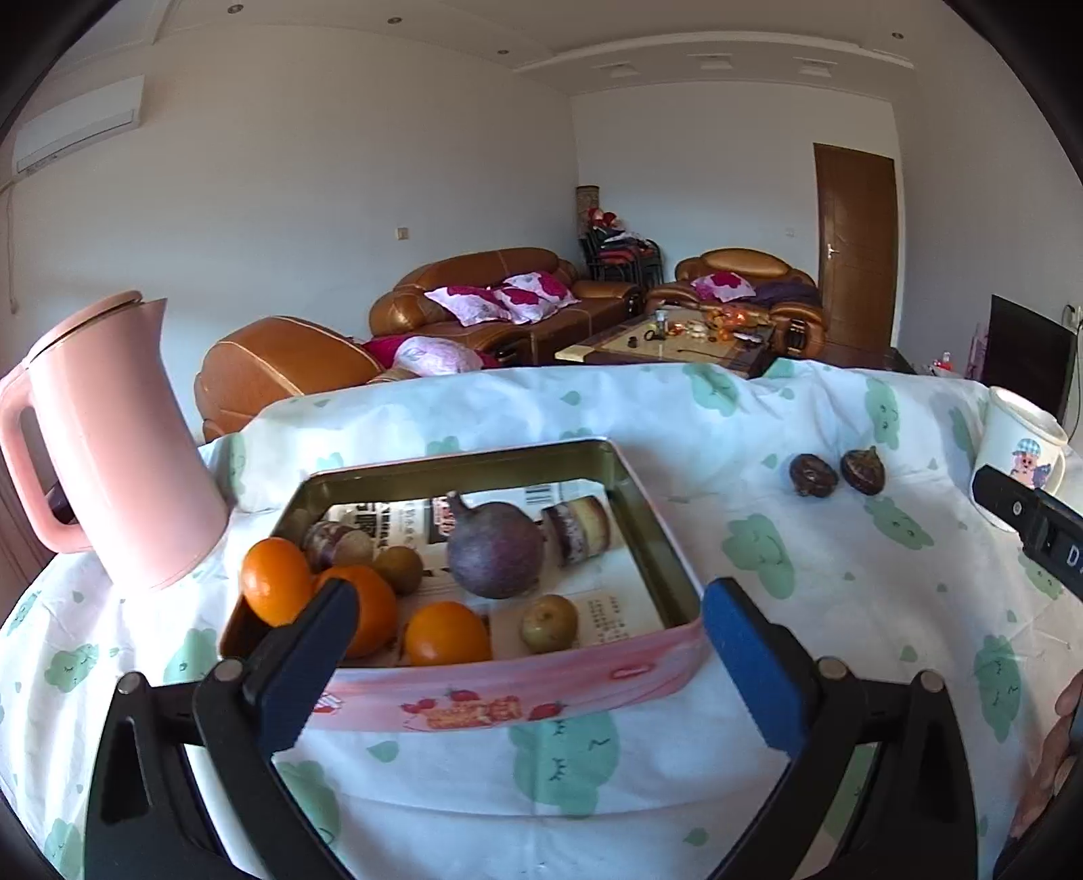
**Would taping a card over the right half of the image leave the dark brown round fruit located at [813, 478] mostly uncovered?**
no

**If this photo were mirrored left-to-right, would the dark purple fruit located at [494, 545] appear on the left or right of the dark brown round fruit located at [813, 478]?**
right

